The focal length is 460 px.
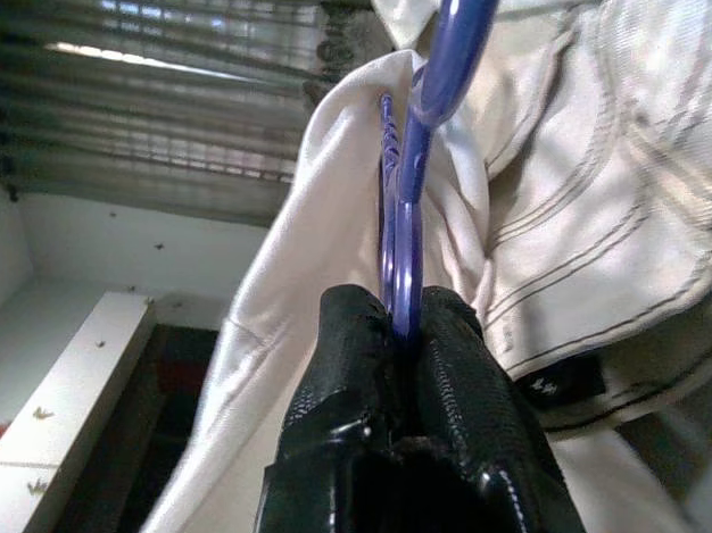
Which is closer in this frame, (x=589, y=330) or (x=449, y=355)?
(x=449, y=355)

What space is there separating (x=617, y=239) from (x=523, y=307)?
0.039 m

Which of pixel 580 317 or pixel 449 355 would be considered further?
pixel 580 317

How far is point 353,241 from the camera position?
0.158 metres

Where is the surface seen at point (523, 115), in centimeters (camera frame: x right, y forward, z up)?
(6.5, 17.7, 5.9)

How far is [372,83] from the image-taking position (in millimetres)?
171

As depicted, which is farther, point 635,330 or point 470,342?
point 635,330

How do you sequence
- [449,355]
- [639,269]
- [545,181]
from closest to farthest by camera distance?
[449,355] → [639,269] → [545,181]

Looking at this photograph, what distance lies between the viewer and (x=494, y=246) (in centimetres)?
17.7

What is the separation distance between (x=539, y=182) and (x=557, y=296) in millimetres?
50

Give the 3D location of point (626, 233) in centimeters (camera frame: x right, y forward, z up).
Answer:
(6.5, 11.0, 0.8)

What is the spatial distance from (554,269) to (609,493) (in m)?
0.063

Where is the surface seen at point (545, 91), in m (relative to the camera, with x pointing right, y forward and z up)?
(0.069, 0.165, 0.063)

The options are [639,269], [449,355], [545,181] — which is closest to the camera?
[449,355]

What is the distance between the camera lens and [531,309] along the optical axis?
141 mm

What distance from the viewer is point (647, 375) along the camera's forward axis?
11.6cm

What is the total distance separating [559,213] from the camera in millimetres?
148

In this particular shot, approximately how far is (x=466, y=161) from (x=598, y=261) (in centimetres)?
8.2

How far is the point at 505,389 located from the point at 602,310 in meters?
0.065

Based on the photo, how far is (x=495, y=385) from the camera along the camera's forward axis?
6.4 centimetres

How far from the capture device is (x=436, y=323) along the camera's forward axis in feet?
0.256

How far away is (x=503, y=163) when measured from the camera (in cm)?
18.9
